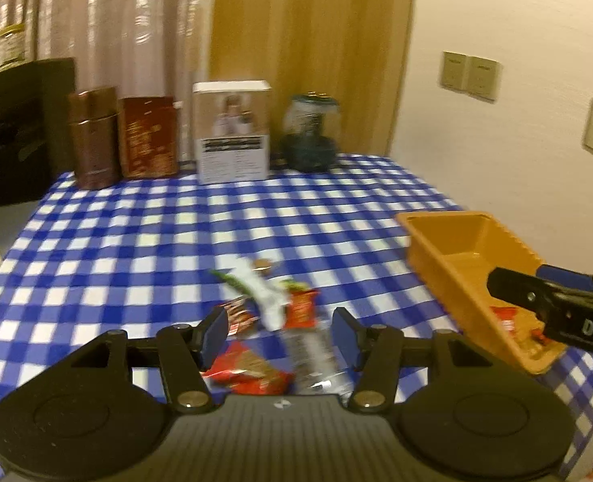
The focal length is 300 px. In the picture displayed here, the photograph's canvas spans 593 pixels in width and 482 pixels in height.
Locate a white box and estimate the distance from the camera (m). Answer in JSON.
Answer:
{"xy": [231, 131], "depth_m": 0.505}

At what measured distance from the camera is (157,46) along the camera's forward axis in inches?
41.42

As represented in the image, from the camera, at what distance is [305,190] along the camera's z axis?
56.2 cm

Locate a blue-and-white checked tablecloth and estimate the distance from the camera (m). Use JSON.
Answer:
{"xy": [136, 242], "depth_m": 0.369}

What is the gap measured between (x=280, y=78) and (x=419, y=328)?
1.876ft

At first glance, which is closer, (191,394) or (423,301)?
(191,394)

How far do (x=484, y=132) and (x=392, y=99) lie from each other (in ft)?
0.988

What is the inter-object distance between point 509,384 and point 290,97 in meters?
0.689

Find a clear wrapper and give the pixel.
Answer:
(313,347)

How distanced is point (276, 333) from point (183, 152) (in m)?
0.478

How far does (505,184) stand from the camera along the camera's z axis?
1.566 ft

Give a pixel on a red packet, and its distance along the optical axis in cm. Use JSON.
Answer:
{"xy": [248, 367], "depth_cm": 22.0}

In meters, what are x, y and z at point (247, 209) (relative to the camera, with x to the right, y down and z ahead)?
(-0.080, -0.051, 0.481)

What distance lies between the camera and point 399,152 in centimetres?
77.4

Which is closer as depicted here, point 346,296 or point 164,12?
point 346,296

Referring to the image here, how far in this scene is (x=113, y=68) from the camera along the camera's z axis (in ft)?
3.423

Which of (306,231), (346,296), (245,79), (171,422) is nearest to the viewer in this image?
(171,422)

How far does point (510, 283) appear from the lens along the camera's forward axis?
0.144m

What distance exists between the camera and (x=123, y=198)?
0.464 metres

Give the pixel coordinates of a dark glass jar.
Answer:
[309,133]

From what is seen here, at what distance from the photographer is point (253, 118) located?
1.652 ft

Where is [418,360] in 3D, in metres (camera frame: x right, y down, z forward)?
(0.040, 0.039, 0.088)
